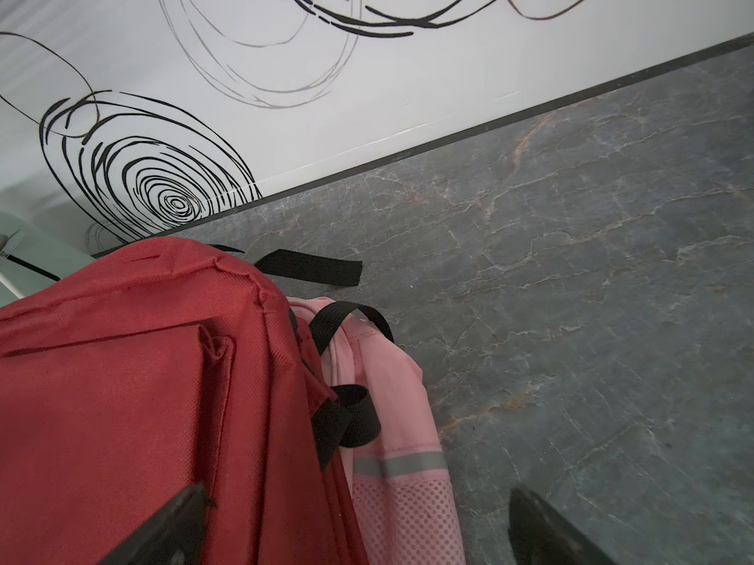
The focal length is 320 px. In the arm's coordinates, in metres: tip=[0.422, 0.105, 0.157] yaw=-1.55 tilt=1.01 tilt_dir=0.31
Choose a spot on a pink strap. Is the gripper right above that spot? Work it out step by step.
Pink strap: at (394, 440)
Going straight down, the gripper lands at: (439, 463)
Gap right in the picture ≈ -0.026 m
Gap up in the picture ≈ 0.012 m
Picture right, in the arm's axes = (cos(yaw), sin(yaw)) = (cos(-1.55), sin(-1.55)) = (0.021, -1.000)
Picture up, in the arm's axes = (-sin(yaw), cos(yaw)) = (1.000, 0.021)
Move = gap right · picture right + gap up · picture up = -0.026 · (0.021, -1.000) + 0.012 · (1.000, 0.021) = (0.011, 0.026) m
Target = tip + move = (0.422, 0.105) + (0.011, 0.026) = (0.433, 0.131) m
Length of the move = √(0.011² + 0.026²) = 0.028 m
Lined up (within 0.02 m)? 0.028 ≥ 0.02, so no
